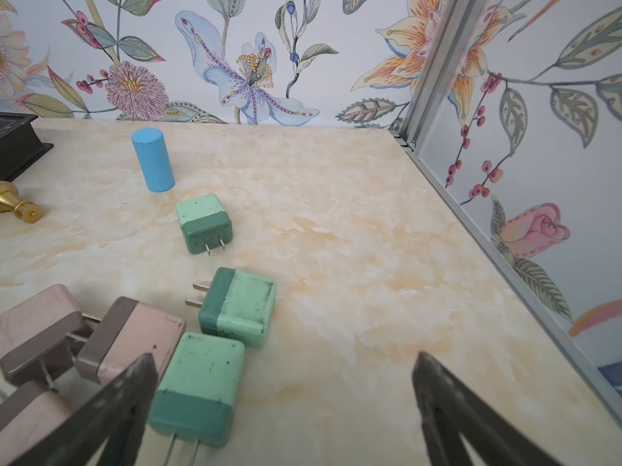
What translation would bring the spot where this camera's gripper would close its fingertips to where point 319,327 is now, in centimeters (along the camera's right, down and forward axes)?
(1.4, 1.7, 10.3)

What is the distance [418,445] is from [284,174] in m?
0.275

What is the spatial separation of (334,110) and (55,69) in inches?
16.68

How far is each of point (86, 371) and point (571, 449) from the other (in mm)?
280

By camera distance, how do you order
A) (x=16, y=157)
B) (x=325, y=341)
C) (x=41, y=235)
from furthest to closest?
(x=16, y=157) → (x=41, y=235) → (x=325, y=341)

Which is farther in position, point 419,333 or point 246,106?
point 246,106

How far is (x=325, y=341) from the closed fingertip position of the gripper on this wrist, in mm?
101

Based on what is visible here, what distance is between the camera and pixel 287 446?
0.147 m

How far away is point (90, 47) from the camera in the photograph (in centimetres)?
33.2

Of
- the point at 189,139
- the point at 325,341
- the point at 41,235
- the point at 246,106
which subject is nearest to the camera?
the point at 325,341

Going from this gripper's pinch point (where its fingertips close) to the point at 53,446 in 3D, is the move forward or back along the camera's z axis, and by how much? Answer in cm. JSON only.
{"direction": "back", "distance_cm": 4.1}

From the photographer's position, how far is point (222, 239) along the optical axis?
0.761 ft

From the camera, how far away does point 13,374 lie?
0.125 meters

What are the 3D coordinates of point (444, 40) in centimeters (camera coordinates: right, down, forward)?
(19.0, -26.0, 39.3)

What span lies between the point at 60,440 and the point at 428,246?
28.7cm

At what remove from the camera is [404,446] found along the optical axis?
0.515 ft

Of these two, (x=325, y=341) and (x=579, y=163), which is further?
(x=579, y=163)

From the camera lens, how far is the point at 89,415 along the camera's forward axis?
0.062m

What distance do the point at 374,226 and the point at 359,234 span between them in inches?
0.89

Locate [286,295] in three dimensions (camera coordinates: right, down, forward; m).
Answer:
(-0.021, 0.047, 0.213)

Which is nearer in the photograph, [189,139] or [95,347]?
[95,347]

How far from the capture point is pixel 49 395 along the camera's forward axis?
121mm

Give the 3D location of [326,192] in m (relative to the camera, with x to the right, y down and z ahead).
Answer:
(0.018, -0.047, 0.320)

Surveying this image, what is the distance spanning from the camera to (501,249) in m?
0.352

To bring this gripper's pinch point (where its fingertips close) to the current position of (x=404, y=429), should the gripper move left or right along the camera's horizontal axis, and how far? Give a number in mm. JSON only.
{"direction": "right", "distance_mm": 63}

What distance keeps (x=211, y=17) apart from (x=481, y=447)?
0.452 m

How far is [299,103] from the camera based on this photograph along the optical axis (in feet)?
1.395
